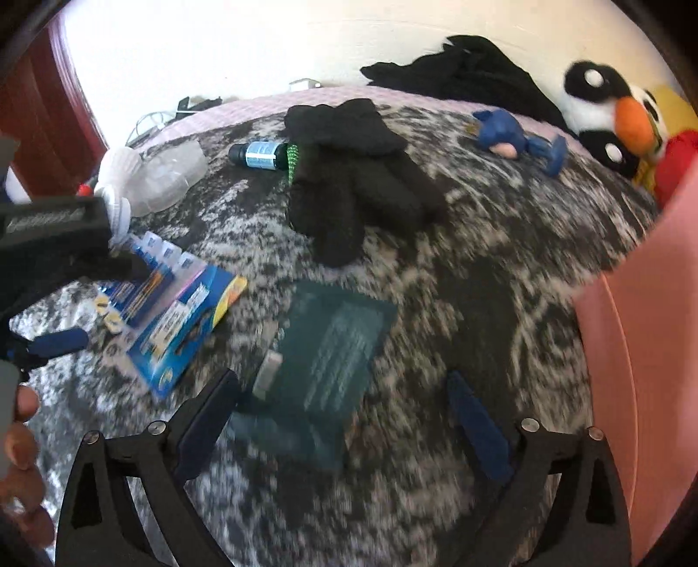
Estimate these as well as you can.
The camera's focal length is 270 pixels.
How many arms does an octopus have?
An octopus has eight arms.
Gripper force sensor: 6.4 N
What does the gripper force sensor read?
The gripper force sensor reads 6.4 N.
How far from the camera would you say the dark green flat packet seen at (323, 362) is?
11.9 cm.
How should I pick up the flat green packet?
Pinch it gently by an edge.
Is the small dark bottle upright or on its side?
The small dark bottle is lying on its side.
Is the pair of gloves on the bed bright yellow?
No, the gloves are black.
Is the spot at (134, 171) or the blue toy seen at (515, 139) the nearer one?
The blue toy seen at (515, 139).
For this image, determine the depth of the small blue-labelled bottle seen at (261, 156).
19.8 cm.
